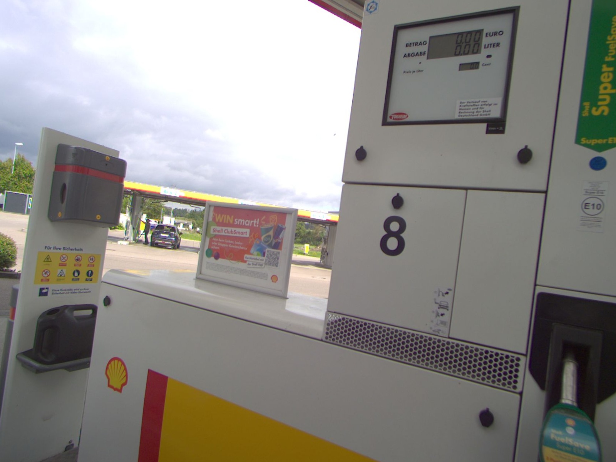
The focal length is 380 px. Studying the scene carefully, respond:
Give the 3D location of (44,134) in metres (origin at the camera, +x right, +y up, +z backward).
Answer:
(-1.35, 0.47, -1.91)

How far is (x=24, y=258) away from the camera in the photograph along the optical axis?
12.1m

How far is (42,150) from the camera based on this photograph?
1.90 metres

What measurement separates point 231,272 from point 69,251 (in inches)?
264

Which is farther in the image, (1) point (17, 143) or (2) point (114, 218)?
(1) point (17, 143)

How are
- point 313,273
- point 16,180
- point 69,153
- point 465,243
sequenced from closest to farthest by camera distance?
point 69,153 → point 313,273 → point 465,243 → point 16,180

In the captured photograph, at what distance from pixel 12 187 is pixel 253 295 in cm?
4744

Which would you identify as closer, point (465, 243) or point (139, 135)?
point (139, 135)

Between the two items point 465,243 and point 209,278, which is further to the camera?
point 465,243

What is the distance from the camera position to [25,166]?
4780 centimetres

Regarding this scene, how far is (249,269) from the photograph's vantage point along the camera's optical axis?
61.9 ft

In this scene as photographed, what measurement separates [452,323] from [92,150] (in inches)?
404

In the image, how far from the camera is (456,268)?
27.7 m

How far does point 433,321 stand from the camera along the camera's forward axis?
34.3 feet

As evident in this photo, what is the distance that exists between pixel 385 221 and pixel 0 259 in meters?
22.7

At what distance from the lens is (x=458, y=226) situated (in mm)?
24528

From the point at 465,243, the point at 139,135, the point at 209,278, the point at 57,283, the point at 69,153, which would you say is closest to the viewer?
the point at 69,153

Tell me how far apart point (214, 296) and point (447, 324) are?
6.31 metres

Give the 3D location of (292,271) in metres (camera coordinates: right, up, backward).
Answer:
(-0.92, -2.30, -22.22)

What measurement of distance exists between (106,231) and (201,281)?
36.4 feet

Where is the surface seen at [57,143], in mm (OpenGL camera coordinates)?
(-1292, 432, -1927)

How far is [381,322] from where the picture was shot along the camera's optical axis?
29.8 ft

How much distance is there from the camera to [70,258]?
13.5m
